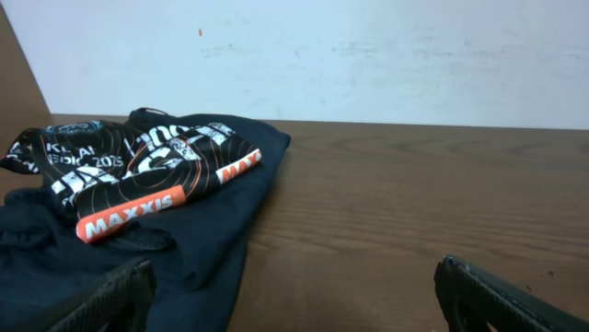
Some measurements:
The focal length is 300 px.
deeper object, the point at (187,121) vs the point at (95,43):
the point at (95,43)
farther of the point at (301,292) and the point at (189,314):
the point at (301,292)
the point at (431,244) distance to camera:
0.328 m
